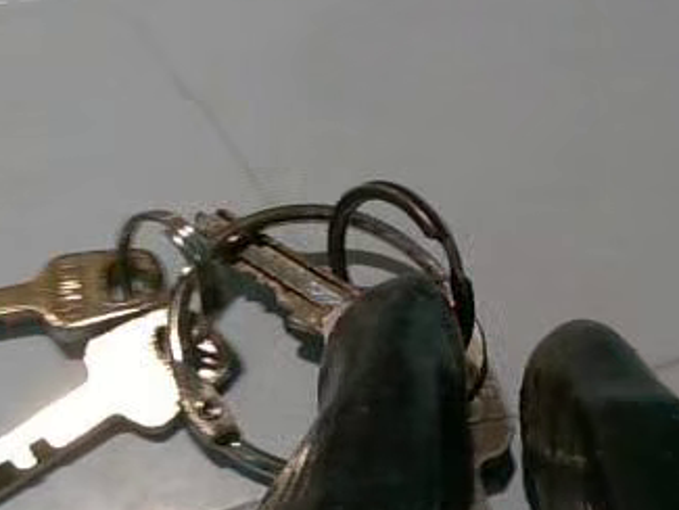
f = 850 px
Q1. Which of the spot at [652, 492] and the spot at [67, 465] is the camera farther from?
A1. The spot at [67, 465] sits farther back.

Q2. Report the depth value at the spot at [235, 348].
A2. Approximately 12.3 cm.

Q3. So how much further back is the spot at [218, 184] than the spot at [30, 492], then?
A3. It's 4.2 cm farther away.

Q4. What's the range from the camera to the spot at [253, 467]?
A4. It's about 10.1 cm away.

